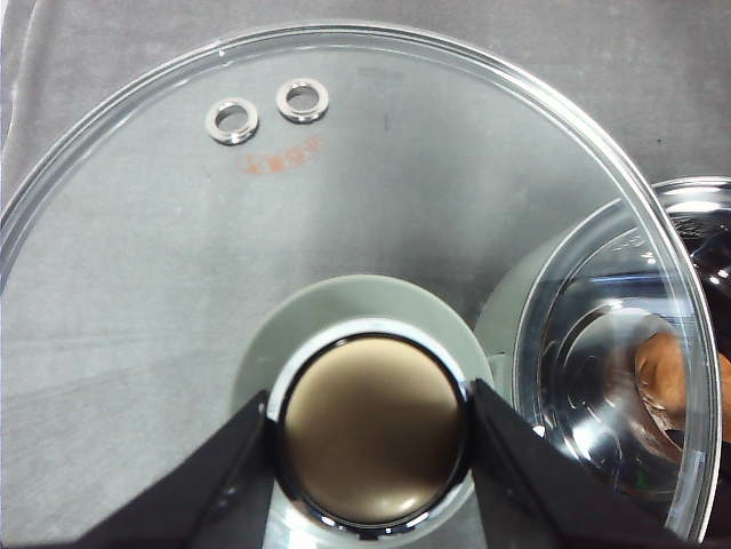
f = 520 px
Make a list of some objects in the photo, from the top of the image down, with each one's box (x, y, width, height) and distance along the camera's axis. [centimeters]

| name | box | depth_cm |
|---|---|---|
| brown food item | [635, 333, 96, 108] | 35.7 |
| brown food item | [284, 336, 182, 188] | 10.8 |

